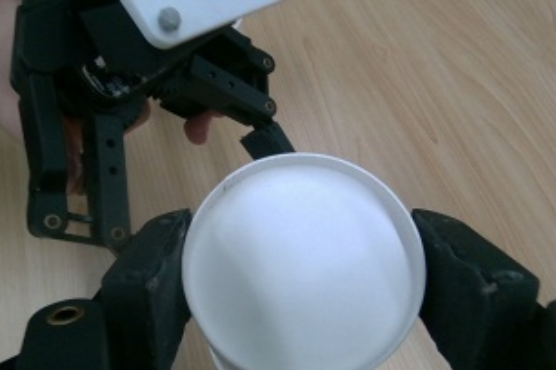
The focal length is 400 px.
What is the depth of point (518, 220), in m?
0.288
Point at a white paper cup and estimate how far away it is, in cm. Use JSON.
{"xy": [304, 272], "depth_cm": 8.4}
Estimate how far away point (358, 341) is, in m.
0.078
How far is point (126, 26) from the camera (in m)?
0.122
